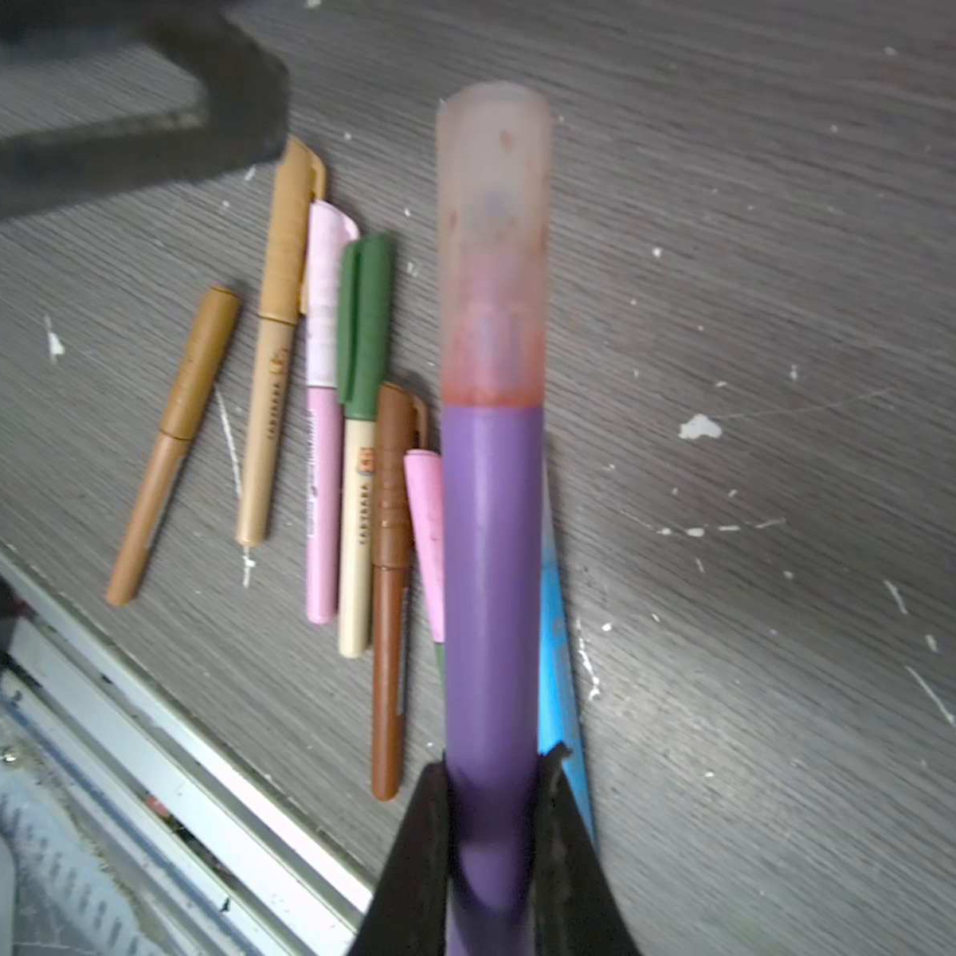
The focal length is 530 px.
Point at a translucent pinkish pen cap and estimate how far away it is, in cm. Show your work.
Location: (495, 121)
Edge pixels: (438, 243), (546, 246)
Size in the image = √((546 - 438)² + (246 - 243)²) = 108 px
Real size ≈ 1.4 cm
Depth = focal length × real size / size in the image = 530 × 1.4 / 108 = 6.9 cm
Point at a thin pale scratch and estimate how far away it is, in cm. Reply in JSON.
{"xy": [951, 722], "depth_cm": 13.9}
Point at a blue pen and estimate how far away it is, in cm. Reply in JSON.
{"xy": [558, 691], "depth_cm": 16.2}
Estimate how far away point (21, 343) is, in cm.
25.3
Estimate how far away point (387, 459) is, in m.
0.177
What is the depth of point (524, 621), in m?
0.073
